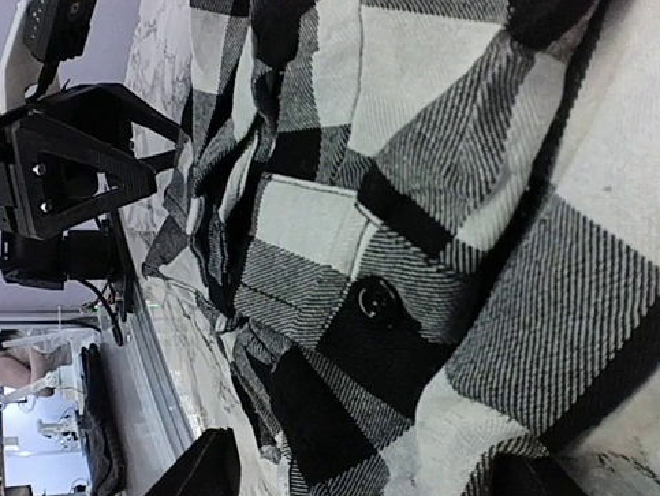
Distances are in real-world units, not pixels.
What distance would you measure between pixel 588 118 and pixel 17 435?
426.3 cm

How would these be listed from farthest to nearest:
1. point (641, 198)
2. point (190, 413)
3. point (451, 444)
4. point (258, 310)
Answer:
point (190, 413) > point (258, 310) > point (451, 444) > point (641, 198)

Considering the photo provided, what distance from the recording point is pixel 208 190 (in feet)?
0.57

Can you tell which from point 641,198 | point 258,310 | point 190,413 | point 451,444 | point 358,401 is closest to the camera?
point 641,198

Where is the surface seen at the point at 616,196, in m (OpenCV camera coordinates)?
(0.041, -0.007, 0.059)

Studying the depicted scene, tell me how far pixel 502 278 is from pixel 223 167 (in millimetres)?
116

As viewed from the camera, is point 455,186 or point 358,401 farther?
point 358,401

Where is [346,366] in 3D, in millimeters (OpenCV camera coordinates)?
(4, 29, 112)

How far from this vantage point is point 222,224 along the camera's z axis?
16.7 centimetres

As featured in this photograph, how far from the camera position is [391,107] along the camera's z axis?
104mm

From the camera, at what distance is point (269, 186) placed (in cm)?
13.4

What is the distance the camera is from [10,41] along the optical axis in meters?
0.20

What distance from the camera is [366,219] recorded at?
98mm

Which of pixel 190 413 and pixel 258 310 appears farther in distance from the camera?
pixel 190 413

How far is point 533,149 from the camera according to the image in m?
0.07

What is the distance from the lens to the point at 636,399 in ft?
0.23

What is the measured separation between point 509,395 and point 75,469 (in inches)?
159.76

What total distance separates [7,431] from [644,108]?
430.0 cm

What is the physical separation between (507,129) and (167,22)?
1.319 ft

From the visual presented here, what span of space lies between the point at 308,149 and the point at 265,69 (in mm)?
36

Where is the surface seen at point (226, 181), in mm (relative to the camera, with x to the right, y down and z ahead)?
(-38, -24, 168)

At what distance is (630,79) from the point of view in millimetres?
59

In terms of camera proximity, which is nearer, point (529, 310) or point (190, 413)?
point (529, 310)
